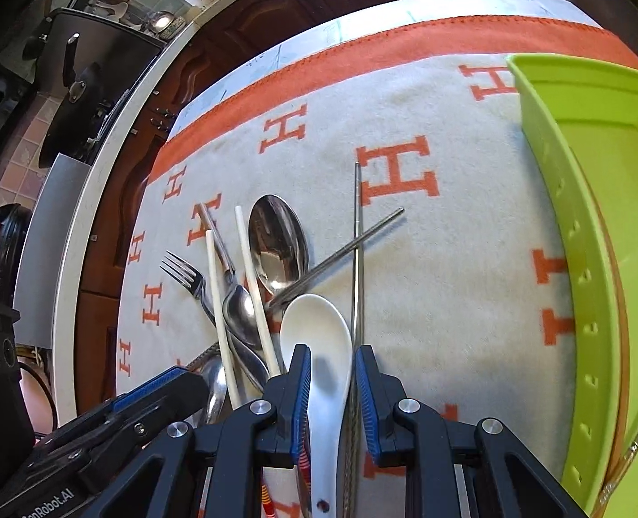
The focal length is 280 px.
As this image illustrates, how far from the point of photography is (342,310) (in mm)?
144

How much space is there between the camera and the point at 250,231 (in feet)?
0.550

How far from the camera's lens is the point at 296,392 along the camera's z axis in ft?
0.273

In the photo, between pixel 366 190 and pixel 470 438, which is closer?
pixel 470 438

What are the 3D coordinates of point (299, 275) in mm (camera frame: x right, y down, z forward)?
(-11, 9, 154)

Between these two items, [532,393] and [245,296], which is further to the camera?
[245,296]

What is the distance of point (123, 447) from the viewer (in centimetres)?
6.8

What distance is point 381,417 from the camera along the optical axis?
7.0 cm

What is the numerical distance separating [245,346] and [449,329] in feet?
0.392

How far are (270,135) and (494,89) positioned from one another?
18.4 centimetres

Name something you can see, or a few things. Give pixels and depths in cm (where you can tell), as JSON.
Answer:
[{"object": "green tray", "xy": [588, 248]}, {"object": "white ceramic spoon", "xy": [318, 330], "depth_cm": 13.7}, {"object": "metal chopstick", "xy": [358, 256], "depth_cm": 14.6}]

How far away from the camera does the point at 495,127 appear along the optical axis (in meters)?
0.125

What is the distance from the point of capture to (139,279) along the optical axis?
0.295 m

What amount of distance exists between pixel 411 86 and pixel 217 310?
209 millimetres

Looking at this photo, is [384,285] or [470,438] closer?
[470,438]

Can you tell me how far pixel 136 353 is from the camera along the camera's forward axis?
26.1 cm

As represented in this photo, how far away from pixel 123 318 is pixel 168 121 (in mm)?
470

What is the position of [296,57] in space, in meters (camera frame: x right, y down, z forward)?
(-0.029, -0.244, 0.265)
